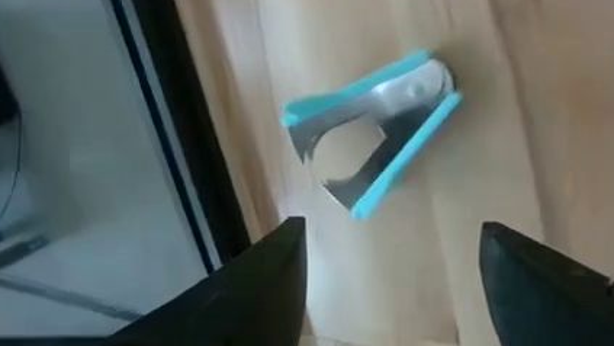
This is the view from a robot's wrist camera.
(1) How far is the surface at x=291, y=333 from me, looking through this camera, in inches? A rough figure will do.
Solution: The surface at x=291, y=333 sits about 4 in away.
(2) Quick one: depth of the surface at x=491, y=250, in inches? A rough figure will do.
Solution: Close to 4 in.
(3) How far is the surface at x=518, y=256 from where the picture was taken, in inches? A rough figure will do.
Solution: Looks like 3 in.
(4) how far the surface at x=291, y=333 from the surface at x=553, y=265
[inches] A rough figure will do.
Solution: It's about 2 in.
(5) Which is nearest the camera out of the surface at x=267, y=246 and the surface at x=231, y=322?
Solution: I'd say the surface at x=231, y=322.
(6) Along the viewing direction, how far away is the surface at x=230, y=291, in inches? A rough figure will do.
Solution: It's about 3 in away.
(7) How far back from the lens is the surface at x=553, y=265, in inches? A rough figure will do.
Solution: 3 in from the camera.
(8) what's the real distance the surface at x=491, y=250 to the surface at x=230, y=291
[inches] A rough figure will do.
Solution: I'd say 2 in.
